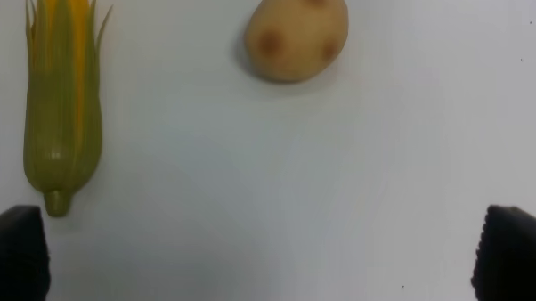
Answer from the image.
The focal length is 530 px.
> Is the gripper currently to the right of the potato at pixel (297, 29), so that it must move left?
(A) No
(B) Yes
(A)
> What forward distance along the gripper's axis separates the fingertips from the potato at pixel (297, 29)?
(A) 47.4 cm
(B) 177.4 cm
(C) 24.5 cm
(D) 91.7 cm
(C)
